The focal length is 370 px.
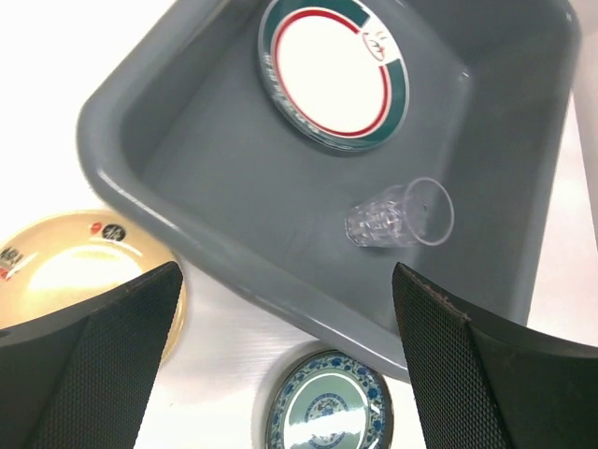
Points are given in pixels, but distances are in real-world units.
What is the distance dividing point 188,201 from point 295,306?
6.92 inches

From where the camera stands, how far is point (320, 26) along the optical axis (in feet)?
1.438

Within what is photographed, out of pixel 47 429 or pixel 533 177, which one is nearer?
pixel 47 429

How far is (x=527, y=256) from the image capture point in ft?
1.130

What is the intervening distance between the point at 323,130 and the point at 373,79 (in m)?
0.121

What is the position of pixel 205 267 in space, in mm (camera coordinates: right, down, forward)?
(-53, 23, 208)

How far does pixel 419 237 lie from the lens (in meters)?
0.358

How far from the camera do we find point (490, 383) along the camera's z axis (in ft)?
0.232

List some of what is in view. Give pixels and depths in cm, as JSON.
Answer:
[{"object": "bin", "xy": [187, 215], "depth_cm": 20.4}]

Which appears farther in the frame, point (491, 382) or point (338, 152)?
point (338, 152)

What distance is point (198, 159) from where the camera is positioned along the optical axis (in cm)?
35.5

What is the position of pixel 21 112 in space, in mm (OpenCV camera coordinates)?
(-228, -94, 298)

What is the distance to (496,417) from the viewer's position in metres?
0.070

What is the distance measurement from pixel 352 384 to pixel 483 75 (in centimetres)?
48.2

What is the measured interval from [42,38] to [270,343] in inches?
13.47

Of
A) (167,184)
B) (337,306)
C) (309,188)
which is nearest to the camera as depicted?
(337,306)

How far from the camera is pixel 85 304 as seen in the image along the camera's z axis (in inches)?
3.72

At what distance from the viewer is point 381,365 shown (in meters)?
0.246
